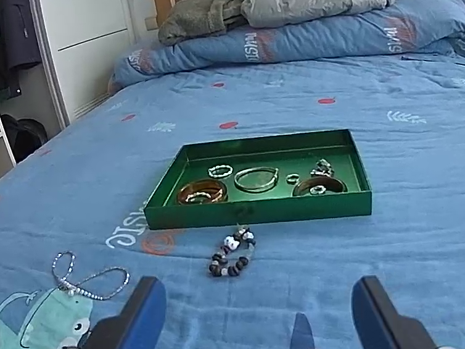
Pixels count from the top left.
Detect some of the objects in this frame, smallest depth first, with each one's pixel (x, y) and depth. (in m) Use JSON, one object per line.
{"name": "beaded bracelet", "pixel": [218, 267], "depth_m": 0.409}
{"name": "brown bangle", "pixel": [330, 184], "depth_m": 0.534}
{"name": "brown bangle", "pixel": [208, 191], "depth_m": 0.573}
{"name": "green tray", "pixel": [298, 153], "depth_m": 0.655}
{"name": "black bag", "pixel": [24, 136], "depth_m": 1.515}

